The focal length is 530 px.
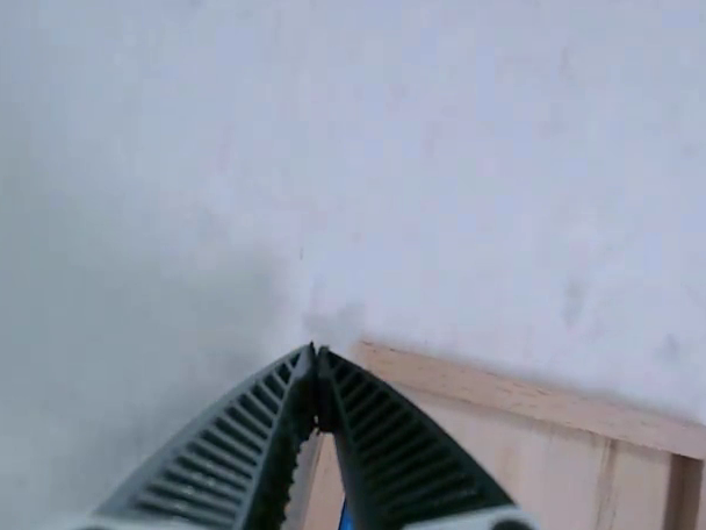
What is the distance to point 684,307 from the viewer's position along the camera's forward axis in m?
0.16

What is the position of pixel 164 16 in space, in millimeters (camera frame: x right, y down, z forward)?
(-52, -68, 144)

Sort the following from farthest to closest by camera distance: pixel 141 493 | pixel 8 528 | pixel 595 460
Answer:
pixel 595 460 > pixel 8 528 > pixel 141 493

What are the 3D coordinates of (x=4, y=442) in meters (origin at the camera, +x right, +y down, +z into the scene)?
(-0.086, 0.044, 0.127)

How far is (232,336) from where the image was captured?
0.14 metres

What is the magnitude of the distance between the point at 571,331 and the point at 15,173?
0.16m

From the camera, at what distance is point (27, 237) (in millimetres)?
133

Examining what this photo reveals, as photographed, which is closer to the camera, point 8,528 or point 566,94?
point 8,528

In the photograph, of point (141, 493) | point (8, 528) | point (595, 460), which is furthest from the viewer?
point (595, 460)

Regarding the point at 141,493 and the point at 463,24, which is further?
the point at 463,24

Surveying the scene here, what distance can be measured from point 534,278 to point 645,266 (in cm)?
3.5

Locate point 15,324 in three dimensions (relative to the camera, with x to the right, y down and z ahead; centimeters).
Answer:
(-8.5, 1.5, 13.0)

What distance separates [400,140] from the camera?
0.15 m

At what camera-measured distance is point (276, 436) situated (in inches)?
3.84

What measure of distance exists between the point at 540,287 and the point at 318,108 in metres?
0.08

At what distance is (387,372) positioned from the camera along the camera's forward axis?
139 mm

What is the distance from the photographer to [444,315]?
14.8 centimetres

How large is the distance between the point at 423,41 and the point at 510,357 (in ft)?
0.31

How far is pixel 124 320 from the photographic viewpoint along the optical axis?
0.13 meters

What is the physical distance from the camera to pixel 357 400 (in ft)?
0.35

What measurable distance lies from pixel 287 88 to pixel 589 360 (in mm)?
115

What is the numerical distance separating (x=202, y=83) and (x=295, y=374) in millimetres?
85

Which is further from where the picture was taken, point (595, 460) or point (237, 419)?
point (595, 460)
